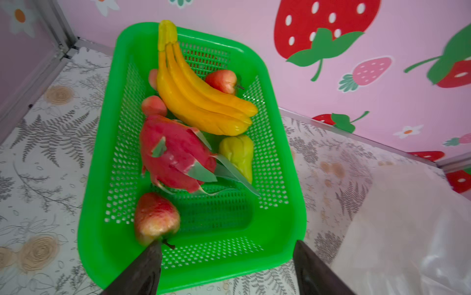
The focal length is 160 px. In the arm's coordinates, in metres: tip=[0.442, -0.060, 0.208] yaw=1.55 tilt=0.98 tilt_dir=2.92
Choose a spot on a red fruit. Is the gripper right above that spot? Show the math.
Red fruit: pixel (156, 215)
Where the gripper would land: (196, 249)
Error right in the picture ~ -0.056 m
Error up in the picture ~ 0.038 m
Picture right, in the arm's axes = (cos(yaw), sin(yaw)) = (cos(1.55), sin(1.55)) = (0.021, 1.000)
Picture up, in the arm's axes = (-sin(yaw), cos(yaw)) = (-1.000, 0.021)
Move = error right * picture right + error up * picture up = -0.056 * (0.021, 1.000) + 0.038 * (-1.000, 0.021) = (-0.039, -0.055) m
Goal = tip + move = (0.442, -0.060) + (-0.039, -0.055) = (0.403, -0.115) m
Length of the move = sqrt((-0.039)**2 + (-0.055)**2) = 0.067 m
Lined up (within 0.02 m)? 0.067 >= 0.02, so no
